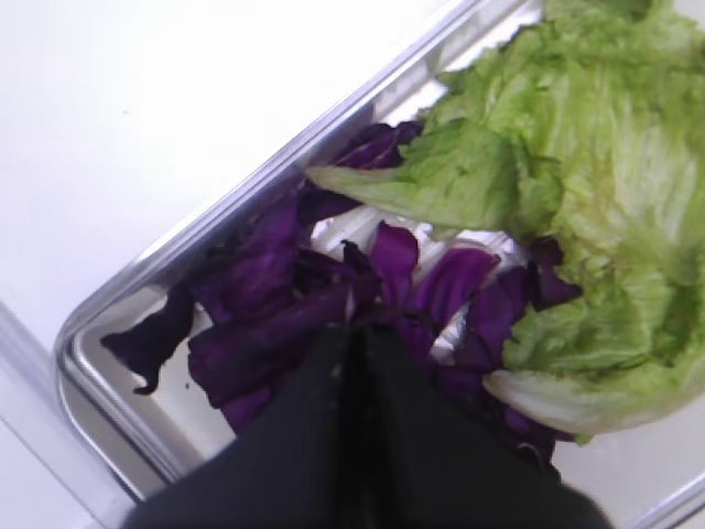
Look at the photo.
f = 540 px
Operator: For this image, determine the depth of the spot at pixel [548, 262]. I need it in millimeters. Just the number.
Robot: 162
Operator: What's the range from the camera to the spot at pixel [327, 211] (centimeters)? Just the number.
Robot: 16.8
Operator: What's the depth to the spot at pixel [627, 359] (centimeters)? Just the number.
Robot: 16.3
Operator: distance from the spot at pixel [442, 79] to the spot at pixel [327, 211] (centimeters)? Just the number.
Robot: 5.3
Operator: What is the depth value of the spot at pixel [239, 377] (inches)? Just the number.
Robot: 6.3
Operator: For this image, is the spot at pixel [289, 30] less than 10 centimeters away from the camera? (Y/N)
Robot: N.
